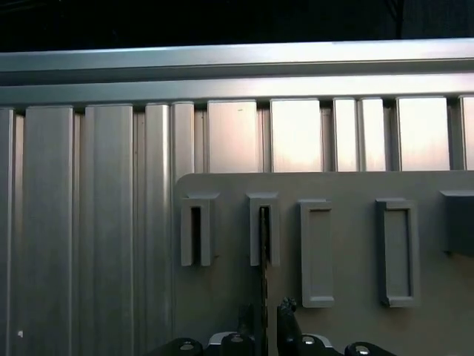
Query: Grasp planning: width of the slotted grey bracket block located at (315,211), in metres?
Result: 0.018 m
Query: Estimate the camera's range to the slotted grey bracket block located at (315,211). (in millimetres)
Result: 169 mm
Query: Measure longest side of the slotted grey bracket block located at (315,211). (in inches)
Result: 2.4 in
